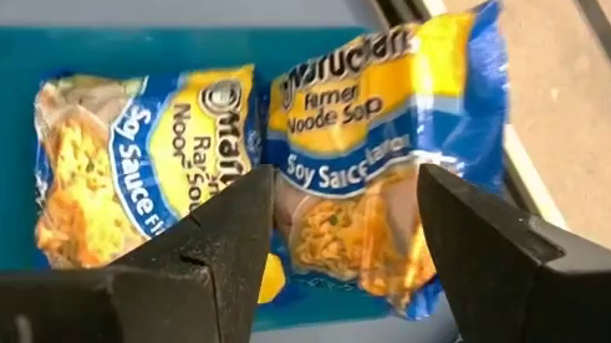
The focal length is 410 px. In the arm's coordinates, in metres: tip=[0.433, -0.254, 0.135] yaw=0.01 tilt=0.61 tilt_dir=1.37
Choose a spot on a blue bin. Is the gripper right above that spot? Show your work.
Blue bin: at (0, 61)
Where the gripper would land: (322, 198)
Gap right in the image ≈ -0.135 m
Gap up in the image ≈ 0.055 m
Image right, in the arm's axes = (cos(yaw), sin(yaw)) = (cos(0.01), sin(0.01)) = (1.000, 0.010)
Image up, in the arm's axes = (-sin(yaw), cos(yaw)) = (-0.010, 1.000)
Move = gap right * image right + gap up * image up = -0.135 * (1.000, 0.010) + 0.055 * (-0.010, 1.000) = (-0.136, 0.054) m
Target = tip + move = (0.433, -0.254) + (-0.136, 0.054) = (0.297, -0.200) m
Distance to move = sqrt((-0.136)^2 + 0.054^2) = 0.146 m
Lined up (within 0.02 m)? 0.146 >= 0.02, so no
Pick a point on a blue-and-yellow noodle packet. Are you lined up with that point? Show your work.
Blue-and-yellow noodle packet: at (392, 105)
Where the gripper would land: (322, 198)
Gap right in the image ≈ 0.019 m
Gap up in the image ≈ 0.030 m
Image right, in the arm's axes = (cos(yaw), sin(yaw)) = (cos(0.01), sin(0.01)) = (1.000, 0.010)
Image up, in the arm's axes = (-sin(yaw), cos(yaw)) = (-0.010, 1.000)
Move = gap right * image right + gap up * image up = 0.019 * (1.000, 0.010) + 0.030 * (-0.010, 1.000) = (0.019, 0.030) m
Target = tip + move = (0.433, -0.254) + (0.019, 0.030) = (0.452, -0.224) m
Distance to move = sqrt(0.019^2 + 0.030^2) = 0.036 m
Lined up (within 0.02 m)? 0.036 >= 0.02, so no
